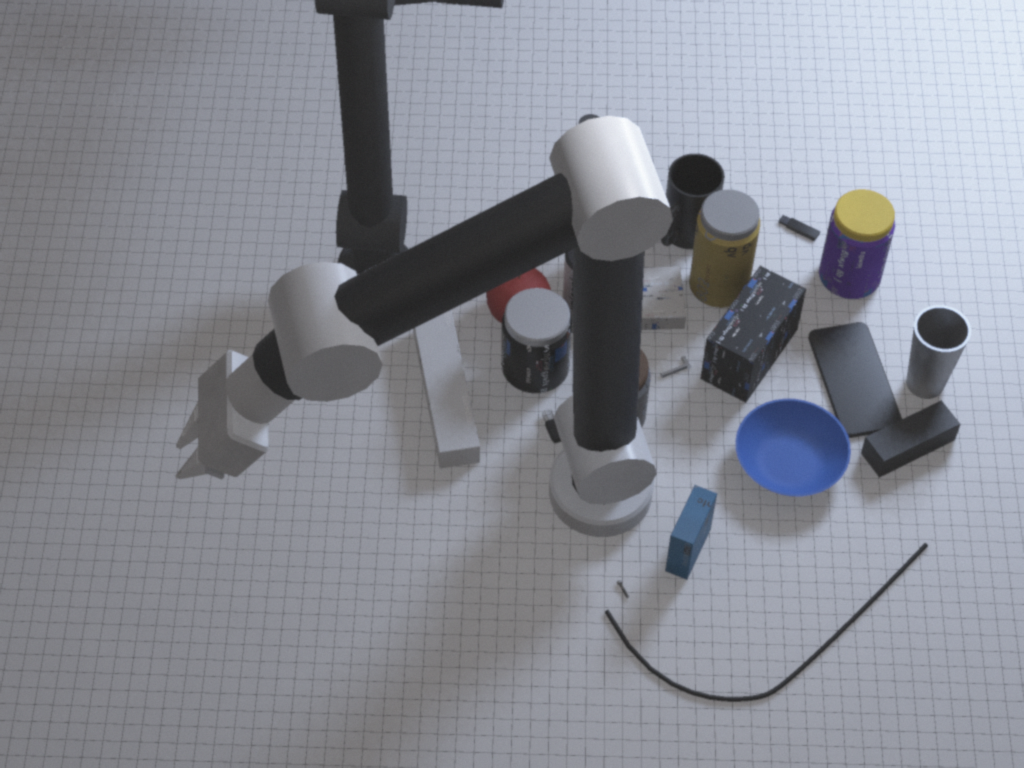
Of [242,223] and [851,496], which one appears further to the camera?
[242,223]

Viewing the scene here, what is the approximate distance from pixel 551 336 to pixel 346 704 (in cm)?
48.6

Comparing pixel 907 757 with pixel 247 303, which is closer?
pixel 907 757

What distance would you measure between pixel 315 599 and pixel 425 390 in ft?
0.979

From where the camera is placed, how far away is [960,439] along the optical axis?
2476 millimetres

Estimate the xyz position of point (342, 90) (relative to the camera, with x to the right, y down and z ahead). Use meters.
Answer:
(-0.187, -0.324, 2.293)

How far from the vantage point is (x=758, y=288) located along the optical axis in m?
2.489

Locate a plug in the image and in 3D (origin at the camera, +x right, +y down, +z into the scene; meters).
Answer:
(799, 227), at (0.365, -0.199, 2.642)

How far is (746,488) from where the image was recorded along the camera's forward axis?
243.5cm

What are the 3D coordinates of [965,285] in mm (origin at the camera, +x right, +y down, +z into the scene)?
(568, -123, 2603)

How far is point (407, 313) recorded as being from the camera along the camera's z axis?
1.963 metres

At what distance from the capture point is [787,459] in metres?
2.453

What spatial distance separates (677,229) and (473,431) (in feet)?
1.294

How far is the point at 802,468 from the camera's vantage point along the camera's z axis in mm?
2446

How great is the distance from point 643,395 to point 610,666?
0.319 meters

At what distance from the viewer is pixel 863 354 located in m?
2.533

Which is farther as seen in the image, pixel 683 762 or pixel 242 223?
pixel 242 223

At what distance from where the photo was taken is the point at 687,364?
252.4cm
